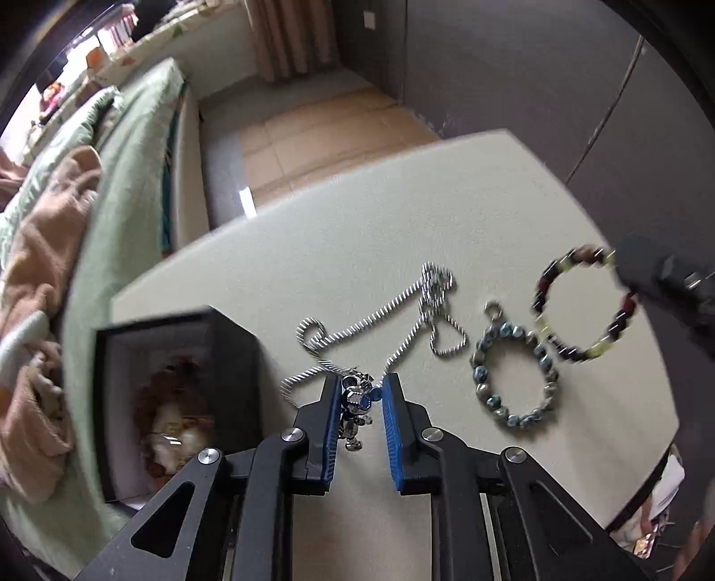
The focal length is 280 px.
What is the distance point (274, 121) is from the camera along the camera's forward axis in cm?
90.9

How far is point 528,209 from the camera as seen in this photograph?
0.589 feet

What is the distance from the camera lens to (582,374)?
0.138m

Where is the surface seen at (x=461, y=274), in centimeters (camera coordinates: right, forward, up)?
(6.6, 16.8, 2.3)

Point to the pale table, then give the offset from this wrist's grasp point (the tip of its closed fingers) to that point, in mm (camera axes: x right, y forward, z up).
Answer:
[380,223], offset (14, 54, 96)

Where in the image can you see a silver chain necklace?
(433, 291)

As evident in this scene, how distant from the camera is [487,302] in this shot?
16.1cm

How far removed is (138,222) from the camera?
0.903 feet

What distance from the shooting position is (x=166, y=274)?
0.608 feet

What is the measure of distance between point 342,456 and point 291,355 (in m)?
0.067

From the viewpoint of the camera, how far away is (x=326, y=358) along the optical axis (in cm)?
15.8

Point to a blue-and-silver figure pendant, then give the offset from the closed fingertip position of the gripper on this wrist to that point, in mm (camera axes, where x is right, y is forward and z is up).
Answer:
[357, 402], offset (-1, -16, -5)

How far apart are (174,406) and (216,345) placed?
6.3cm

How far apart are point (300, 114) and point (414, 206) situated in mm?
1065

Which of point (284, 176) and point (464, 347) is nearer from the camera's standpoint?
point (464, 347)

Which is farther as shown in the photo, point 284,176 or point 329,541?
point 284,176

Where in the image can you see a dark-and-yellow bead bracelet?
(581, 305)

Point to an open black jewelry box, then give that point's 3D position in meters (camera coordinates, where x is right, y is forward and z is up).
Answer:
(174, 402), at (-0.106, 0.126, -0.053)

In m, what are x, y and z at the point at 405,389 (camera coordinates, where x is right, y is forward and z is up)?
(0.026, 0.150, -0.044)

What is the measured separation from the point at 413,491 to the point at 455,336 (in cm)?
10.8

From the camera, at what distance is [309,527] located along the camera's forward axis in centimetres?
12.4

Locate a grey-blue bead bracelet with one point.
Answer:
[514,375]

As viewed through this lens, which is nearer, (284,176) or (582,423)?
(582,423)
